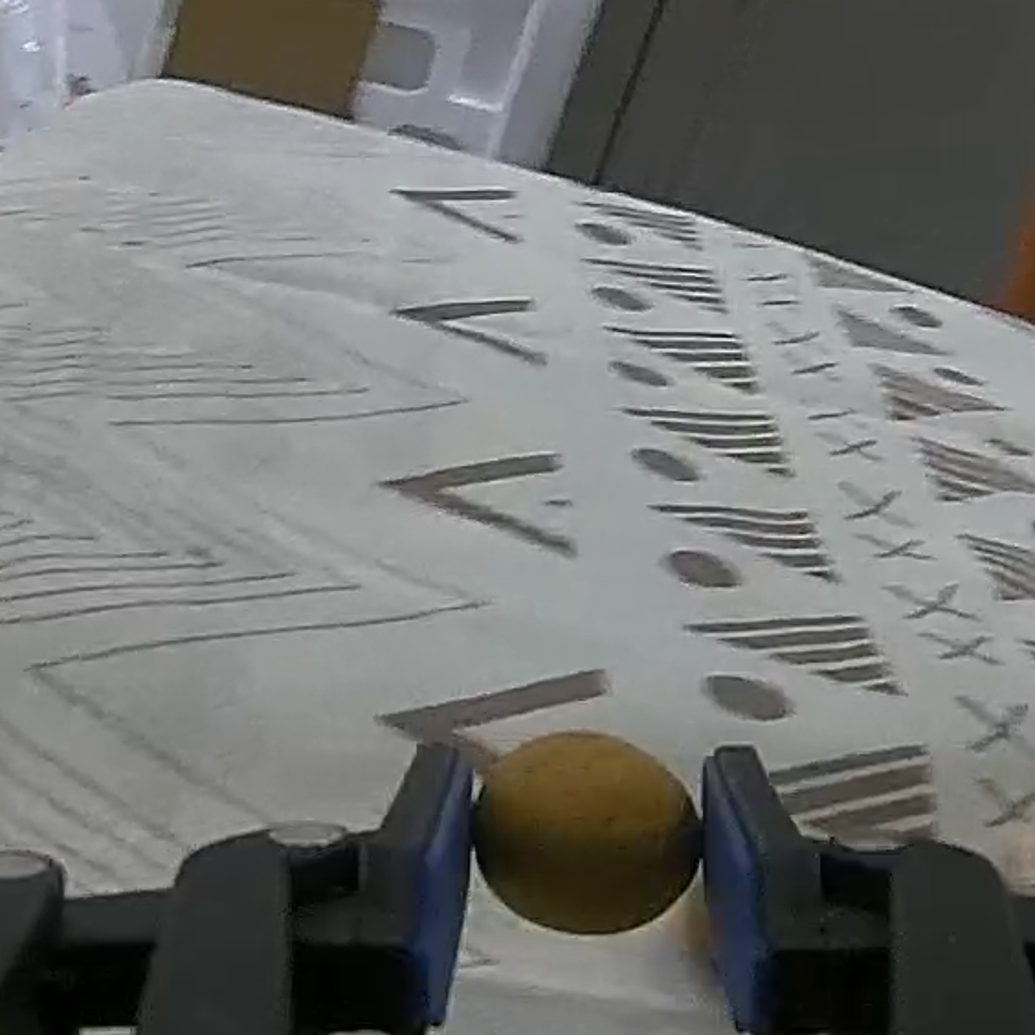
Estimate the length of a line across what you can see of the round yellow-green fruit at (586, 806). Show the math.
Real span ~ 2.0 cm
Edge pixels: (586, 733), (586, 933)
Apparent span = 933 - 733 = 200 px
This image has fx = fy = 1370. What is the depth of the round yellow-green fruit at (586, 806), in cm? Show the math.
Distance = focal length * real span / apparent span = 1370 * 2.0 / 200 = 13.7 cm
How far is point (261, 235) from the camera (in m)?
0.387
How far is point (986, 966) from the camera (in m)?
0.082
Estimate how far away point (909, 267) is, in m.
1.796
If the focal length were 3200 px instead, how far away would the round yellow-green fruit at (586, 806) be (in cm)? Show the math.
Distance = focal length * real span / apparent span = 3200 * 2.0 / 200 = 32.0 cm
